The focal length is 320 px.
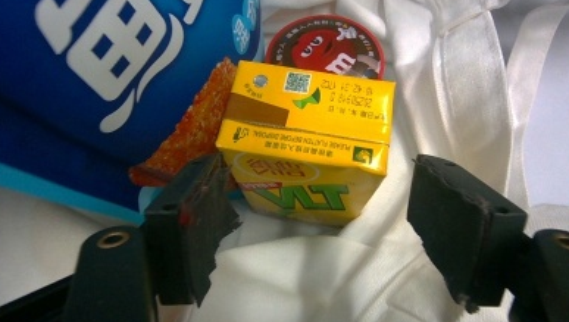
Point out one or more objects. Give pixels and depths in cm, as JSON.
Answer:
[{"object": "blue snack pouch", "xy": [103, 71], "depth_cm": 8.8}, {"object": "yellow cardboard drink carton", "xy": [309, 146], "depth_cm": 11.4}]

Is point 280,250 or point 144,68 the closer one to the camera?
point 144,68

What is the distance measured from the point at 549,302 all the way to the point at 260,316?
97mm

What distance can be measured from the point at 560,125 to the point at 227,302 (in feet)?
0.87

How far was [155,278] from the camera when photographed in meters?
0.07

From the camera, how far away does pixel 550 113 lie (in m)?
0.24

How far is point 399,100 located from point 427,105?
0.80 inches

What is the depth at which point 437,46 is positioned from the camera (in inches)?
7.21

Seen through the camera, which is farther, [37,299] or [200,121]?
[200,121]

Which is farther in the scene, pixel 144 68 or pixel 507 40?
pixel 507 40

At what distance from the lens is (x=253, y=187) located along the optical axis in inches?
6.06

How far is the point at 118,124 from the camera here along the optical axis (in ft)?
0.33

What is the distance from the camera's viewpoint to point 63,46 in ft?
0.26

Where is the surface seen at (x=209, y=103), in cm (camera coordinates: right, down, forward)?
(-3.2, -2.4, 13.6)

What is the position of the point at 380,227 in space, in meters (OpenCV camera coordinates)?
(0.051, 0.036, 0.170)

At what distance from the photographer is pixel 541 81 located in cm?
24.8

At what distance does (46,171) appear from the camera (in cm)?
8.7

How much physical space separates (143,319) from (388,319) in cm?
9.7
